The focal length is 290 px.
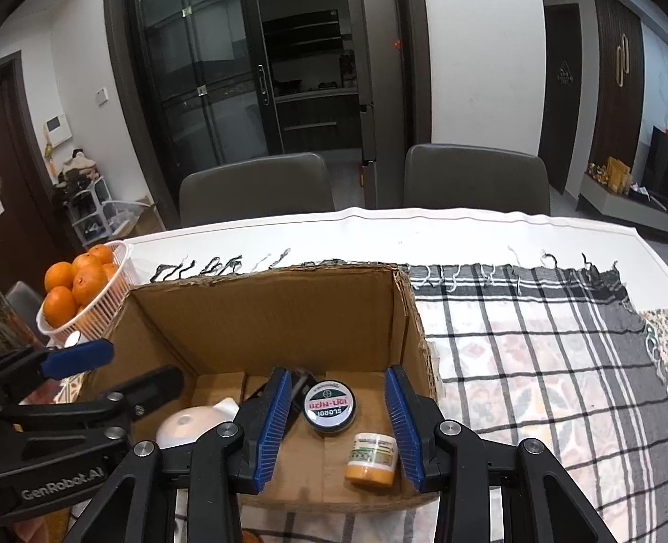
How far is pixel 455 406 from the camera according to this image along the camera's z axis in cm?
24.9

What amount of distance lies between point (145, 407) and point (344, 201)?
2174 mm

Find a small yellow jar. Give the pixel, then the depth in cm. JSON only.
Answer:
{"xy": [372, 460], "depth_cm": 18.0}

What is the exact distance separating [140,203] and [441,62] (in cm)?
171.9

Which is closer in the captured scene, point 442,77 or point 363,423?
point 363,423

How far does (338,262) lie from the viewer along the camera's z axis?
17.49 inches

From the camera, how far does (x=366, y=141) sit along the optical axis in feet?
4.810

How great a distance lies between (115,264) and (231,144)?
1132 millimetres

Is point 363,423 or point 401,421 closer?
point 401,421

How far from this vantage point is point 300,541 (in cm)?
16.3

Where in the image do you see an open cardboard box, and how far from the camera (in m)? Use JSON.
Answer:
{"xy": [257, 314], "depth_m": 0.231}

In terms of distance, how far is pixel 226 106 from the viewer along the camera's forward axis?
1.234m

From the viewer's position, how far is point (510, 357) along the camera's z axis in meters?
0.279

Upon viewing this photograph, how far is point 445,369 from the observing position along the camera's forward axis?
0.927ft

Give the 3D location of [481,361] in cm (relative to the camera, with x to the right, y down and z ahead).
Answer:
(16.6, 9.8, 28.3)

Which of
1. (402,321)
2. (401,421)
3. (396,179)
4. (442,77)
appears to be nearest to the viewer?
(401,421)

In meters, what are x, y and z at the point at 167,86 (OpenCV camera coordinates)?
(-0.883, -1.021, 1.132)

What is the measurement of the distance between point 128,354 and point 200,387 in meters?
0.116

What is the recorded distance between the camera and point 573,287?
345mm
